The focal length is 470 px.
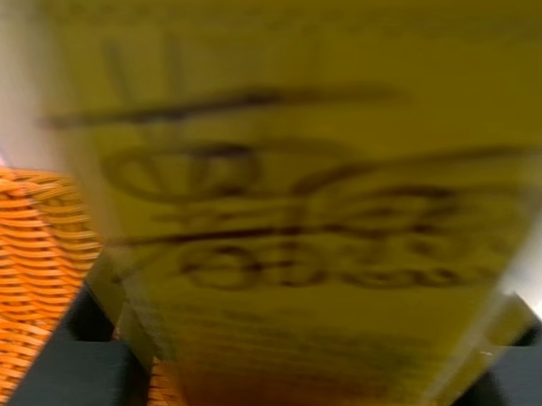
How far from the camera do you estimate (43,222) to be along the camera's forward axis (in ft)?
0.660

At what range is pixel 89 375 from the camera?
2.88 inches

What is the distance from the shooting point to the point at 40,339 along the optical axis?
0.231 meters

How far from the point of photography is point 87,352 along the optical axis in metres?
0.077

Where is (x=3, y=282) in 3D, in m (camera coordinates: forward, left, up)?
(0.224, 0.134, -0.040)

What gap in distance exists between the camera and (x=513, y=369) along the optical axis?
78 millimetres

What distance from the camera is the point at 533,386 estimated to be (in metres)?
0.076

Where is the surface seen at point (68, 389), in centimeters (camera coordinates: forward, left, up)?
(7.0, 3.2, -3.0)

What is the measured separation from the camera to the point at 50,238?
0.676 feet

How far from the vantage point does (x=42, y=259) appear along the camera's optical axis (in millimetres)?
212

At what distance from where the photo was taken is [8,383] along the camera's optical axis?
0.703 ft
